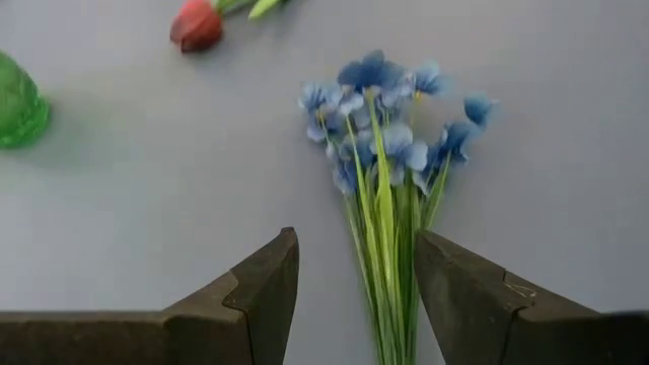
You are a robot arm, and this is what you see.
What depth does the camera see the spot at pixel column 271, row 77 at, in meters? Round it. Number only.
0.27

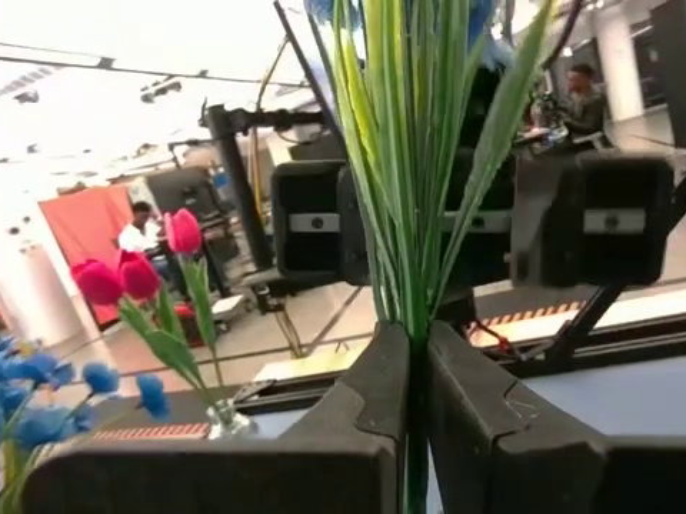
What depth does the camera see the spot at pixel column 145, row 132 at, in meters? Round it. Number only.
4.97

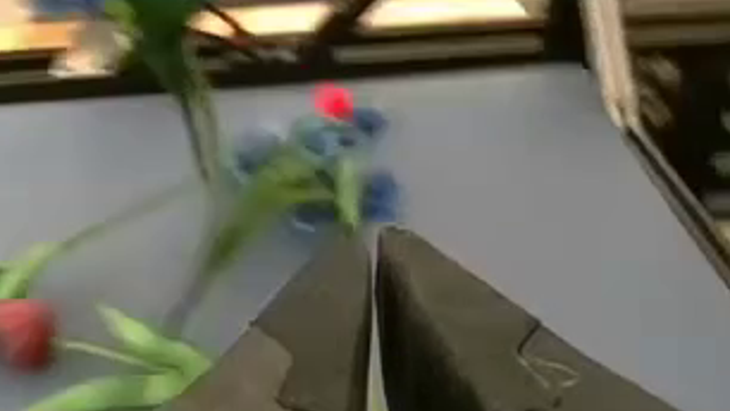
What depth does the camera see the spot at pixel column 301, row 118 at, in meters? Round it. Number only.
0.61

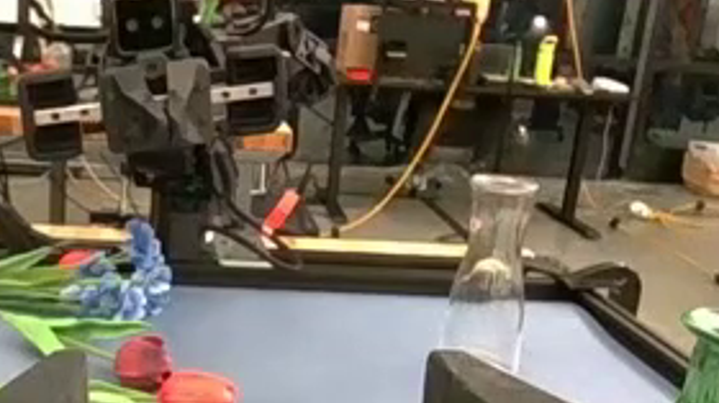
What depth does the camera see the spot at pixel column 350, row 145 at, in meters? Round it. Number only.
4.78

